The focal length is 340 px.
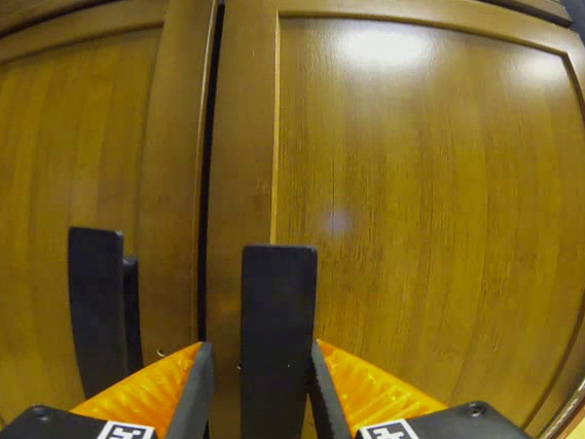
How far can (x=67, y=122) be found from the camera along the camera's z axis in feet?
0.542

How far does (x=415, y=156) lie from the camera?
160 millimetres

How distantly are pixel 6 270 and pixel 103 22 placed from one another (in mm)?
217

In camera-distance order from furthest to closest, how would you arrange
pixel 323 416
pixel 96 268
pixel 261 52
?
pixel 261 52
pixel 96 268
pixel 323 416

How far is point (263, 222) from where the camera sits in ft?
0.531

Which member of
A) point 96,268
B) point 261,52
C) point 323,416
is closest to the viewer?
point 323,416

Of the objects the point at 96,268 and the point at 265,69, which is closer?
the point at 96,268

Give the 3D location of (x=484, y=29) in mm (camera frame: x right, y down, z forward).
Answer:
(132, -135, 153)

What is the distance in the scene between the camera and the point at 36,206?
0.548 feet

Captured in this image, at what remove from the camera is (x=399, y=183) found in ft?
0.526

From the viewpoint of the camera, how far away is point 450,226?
0.159 meters

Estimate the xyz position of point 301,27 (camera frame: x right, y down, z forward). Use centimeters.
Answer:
(0.8, -12.4, 15.9)

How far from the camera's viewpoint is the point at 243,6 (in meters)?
0.158

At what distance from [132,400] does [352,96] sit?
0.596ft

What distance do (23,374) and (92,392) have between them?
13.5 cm

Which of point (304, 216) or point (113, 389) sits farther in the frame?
point (304, 216)

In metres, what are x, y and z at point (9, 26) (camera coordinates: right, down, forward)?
(-0.247, -0.191, 0.156)

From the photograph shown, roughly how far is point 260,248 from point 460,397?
17.4 cm

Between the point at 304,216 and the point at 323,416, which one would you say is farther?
the point at 304,216

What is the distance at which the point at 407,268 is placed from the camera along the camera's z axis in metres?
0.161

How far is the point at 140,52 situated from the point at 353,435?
0.767 ft

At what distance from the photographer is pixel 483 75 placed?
15.6cm

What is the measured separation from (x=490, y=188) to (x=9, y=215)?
1.010ft
